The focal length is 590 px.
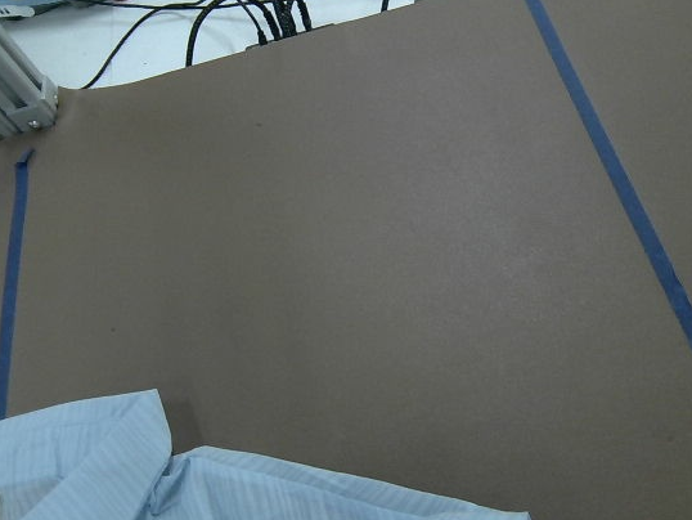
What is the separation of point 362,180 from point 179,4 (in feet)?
1.399

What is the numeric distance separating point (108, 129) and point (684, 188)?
402 millimetres

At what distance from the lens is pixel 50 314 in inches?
15.28

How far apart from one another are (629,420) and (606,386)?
0.063ft

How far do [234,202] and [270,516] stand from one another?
0.203m

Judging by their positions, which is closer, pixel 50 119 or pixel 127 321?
pixel 127 321

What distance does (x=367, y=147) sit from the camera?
408 mm

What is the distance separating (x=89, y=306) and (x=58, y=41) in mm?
455

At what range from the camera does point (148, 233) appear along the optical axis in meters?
0.406

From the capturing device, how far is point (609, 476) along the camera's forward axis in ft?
0.932

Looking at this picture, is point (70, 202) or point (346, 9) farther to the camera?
point (346, 9)

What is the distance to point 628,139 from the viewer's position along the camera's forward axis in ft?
1.223

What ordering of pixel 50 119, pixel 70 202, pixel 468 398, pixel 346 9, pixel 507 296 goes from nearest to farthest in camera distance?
pixel 468 398, pixel 507 296, pixel 70 202, pixel 50 119, pixel 346 9

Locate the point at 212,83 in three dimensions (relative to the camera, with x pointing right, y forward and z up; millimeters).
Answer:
(-103, 465, 137)

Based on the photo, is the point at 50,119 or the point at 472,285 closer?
the point at 472,285

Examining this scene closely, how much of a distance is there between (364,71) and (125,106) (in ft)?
0.622

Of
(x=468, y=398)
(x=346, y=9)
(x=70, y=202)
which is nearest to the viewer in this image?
(x=468, y=398)

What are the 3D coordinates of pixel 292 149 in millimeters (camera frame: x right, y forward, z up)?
(-37, 419, 77)

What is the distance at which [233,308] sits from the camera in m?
0.366

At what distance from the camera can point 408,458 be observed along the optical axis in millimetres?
304

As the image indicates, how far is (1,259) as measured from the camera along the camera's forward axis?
0.418 meters

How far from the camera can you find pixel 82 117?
470mm

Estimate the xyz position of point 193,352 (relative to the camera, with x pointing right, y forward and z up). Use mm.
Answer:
(-92, 357, -55)
